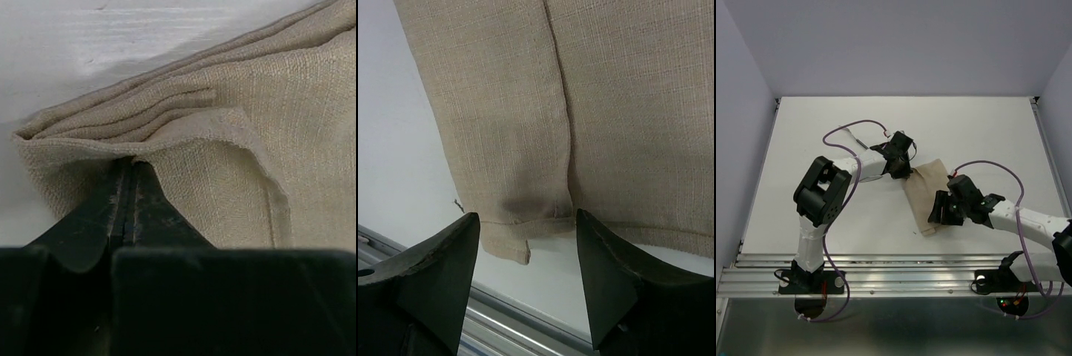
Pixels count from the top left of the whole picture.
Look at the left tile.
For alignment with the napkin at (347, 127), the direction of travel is right.
